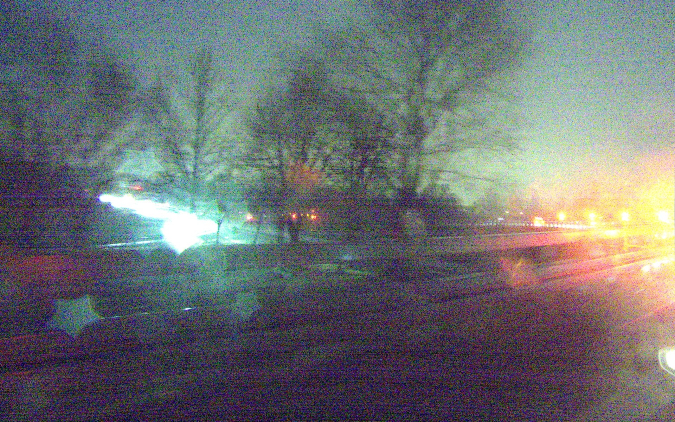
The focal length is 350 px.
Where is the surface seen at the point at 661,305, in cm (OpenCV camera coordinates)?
(528, 145, 568)

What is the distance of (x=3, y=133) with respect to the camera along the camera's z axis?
12.0 m

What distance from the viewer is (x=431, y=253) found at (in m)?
3.77

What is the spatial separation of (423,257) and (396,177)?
31.0ft

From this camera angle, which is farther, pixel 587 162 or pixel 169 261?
pixel 169 261

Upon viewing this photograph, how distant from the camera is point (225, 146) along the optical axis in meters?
20.5

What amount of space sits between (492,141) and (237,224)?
107 ft

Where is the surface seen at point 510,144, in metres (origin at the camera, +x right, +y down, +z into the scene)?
(6.79, -2.66, 13.82)

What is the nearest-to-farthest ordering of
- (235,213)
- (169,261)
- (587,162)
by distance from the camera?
1. (587,162)
2. (235,213)
3. (169,261)

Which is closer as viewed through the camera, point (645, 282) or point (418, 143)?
point (645, 282)

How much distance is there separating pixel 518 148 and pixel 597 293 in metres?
9.14

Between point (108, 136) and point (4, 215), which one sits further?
point (4, 215)

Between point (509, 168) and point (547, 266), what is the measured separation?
35.2 ft

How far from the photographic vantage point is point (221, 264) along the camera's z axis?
25371 millimetres

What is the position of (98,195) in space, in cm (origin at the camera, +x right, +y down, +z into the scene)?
(-1012, -74, 1449)

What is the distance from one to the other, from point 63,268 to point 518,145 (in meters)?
29.2

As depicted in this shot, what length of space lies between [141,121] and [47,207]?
861 cm

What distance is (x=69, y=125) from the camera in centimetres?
1320

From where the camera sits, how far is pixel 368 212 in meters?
31.2

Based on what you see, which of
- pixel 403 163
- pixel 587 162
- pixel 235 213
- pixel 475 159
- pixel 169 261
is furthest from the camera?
pixel 169 261

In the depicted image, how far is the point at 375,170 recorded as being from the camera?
11.8 meters

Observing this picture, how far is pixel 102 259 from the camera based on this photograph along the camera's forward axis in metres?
30.5

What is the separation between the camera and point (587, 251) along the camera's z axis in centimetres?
575
